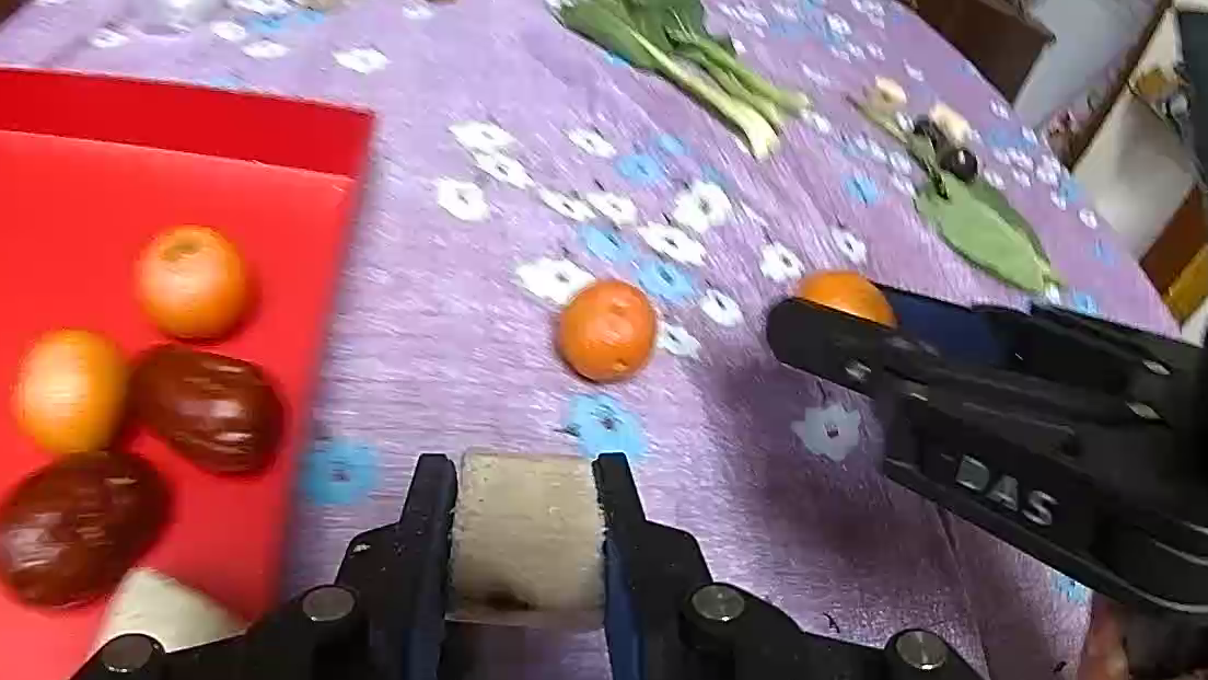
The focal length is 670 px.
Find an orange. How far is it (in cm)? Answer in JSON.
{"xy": [607, 333], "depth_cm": 20.7}
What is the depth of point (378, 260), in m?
0.240
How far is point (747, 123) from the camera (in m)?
0.342
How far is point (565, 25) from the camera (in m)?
0.405
